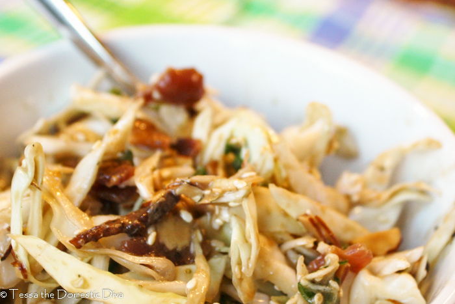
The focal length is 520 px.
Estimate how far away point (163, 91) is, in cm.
18.2
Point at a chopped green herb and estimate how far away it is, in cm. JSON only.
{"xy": [236, 154], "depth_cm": 17.7}
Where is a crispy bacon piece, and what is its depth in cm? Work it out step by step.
Position in the image: (129, 221)
Edge pixels: (73, 245), (179, 199)
Size in pixels = sqrt((179 - 73)**2 + (245 - 199)**2) = 116 px
Actual size ~ 3.0 cm
Depth = focal length * actual size / size in pixels = 520 * 3.0 / 116 = 13.4 cm
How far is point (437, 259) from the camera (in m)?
0.149
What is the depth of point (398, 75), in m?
0.232
